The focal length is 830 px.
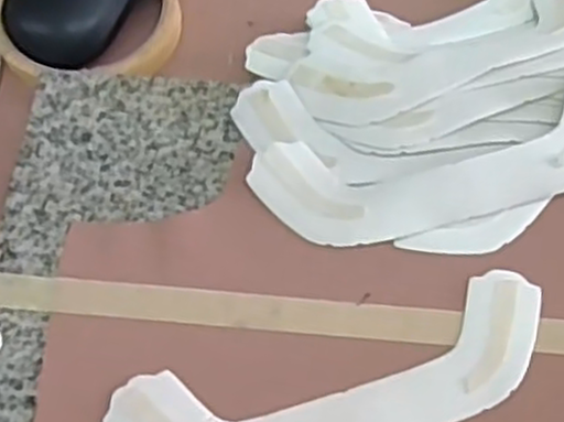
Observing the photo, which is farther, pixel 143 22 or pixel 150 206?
pixel 143 22

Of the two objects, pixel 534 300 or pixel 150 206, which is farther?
pixel 150 206

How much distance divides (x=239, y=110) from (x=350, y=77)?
0.052 meters

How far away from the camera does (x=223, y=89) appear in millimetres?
389

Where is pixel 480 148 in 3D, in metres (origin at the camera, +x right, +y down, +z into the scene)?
(0.085, -0.027, 0.344)

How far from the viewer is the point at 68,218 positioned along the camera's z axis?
36.6 centimetres

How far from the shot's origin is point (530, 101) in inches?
13.75

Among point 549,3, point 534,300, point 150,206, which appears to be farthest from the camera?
point 549,3

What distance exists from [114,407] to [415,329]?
11.9 cm

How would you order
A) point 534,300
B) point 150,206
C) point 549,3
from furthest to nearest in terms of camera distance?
point 549,3 > point 150,206 > point 534,300

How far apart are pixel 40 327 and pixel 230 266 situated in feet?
0.253

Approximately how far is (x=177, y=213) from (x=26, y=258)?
0.062 m

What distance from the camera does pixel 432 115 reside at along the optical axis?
352 mm

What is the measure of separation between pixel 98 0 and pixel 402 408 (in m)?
0.243

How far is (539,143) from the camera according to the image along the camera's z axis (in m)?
0.341

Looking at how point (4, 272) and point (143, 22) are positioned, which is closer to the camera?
point (4, 272)

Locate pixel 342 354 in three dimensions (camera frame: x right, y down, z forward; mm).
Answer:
(24, 57, 330)

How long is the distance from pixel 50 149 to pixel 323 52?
0.417 ft

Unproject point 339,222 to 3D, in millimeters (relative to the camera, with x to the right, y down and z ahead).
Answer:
(25, 5, 348)

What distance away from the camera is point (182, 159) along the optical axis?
37.4 centimetres

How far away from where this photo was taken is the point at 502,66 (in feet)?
1.182

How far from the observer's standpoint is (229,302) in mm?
343

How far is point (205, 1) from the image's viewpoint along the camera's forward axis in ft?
1.446
